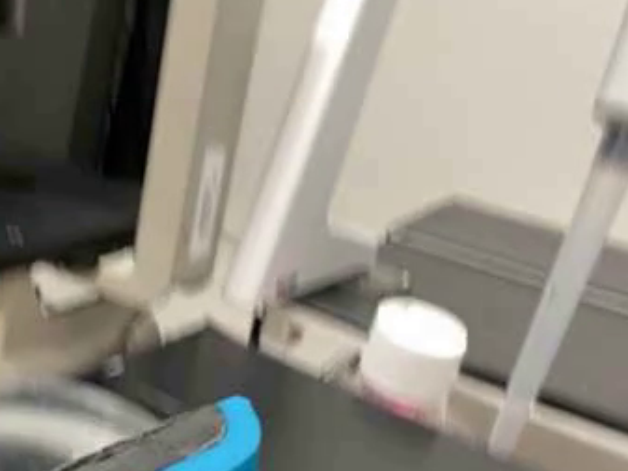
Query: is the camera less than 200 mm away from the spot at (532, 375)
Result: no
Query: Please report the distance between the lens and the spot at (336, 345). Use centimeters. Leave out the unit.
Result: 44.2
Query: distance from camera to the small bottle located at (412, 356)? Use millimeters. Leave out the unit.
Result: 349
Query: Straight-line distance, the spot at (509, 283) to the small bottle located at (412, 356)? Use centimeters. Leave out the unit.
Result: 30.8
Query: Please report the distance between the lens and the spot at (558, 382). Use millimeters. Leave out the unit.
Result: 441
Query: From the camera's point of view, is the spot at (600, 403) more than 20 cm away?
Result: yes
